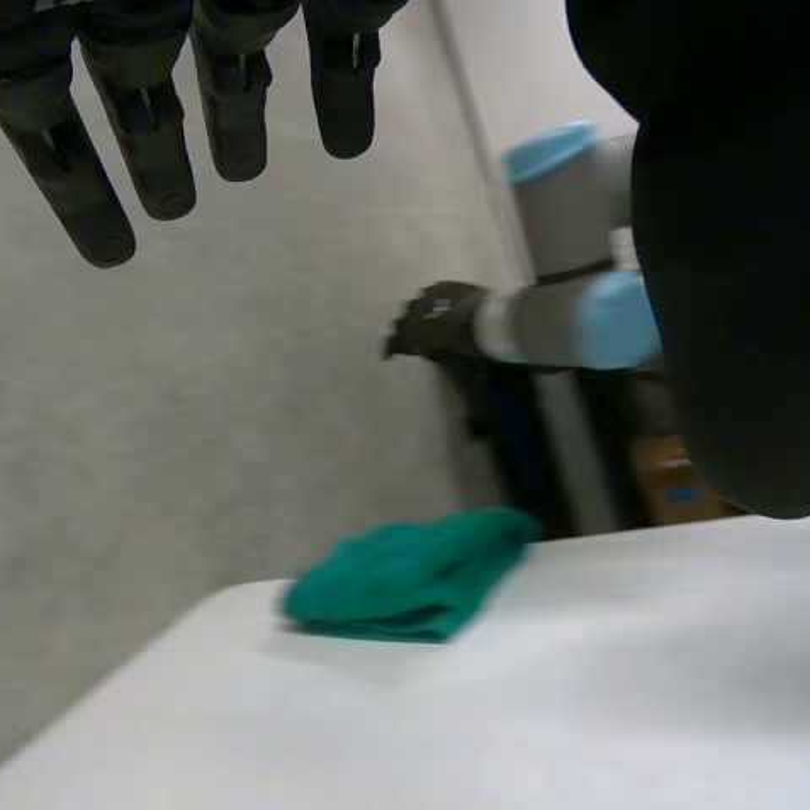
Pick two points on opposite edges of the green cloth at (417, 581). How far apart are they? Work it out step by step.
Physical span: about 23.9 cm
Edge pixels: (281, 604), (514, 566)
Span in the image = sqrt((514 - 281)^2 + (604 - 566)^2) = 236 px
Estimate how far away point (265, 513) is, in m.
1.055
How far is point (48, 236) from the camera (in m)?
0.817
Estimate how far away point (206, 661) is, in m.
0.703
